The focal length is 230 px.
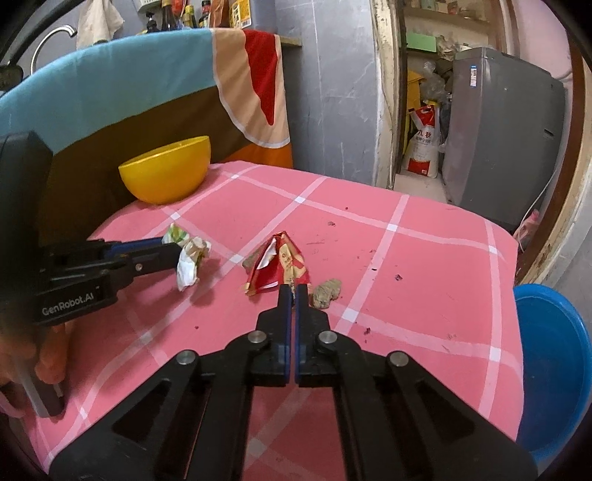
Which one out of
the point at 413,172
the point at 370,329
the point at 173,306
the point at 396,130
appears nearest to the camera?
the point at 370,329

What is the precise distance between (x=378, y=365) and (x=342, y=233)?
15.1 centimetres

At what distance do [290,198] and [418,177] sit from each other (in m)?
1.372

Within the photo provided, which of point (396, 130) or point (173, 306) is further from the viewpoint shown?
point (396, 130)

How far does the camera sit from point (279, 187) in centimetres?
27.8

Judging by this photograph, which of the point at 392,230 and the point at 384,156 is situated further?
the point at 384,156

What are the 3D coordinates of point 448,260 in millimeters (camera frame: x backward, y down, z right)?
(-157, 21, 131)

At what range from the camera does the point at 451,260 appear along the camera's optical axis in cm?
15.6

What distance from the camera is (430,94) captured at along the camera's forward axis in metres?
1.054

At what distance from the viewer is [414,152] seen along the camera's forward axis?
1.268 metres

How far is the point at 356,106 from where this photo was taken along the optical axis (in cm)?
52.5

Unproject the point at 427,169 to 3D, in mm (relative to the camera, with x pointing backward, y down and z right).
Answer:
(-1269, -438, 897)

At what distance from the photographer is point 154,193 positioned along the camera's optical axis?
0.245 m

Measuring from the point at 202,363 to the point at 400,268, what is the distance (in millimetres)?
155

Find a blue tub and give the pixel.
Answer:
(551, 355)

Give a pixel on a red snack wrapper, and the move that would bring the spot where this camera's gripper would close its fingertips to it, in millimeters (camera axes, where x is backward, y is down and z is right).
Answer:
(276, 266), offset (-30, -14, -12)

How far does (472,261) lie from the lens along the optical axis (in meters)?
0.146

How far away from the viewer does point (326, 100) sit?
55.1 cm

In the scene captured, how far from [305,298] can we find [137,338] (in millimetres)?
130
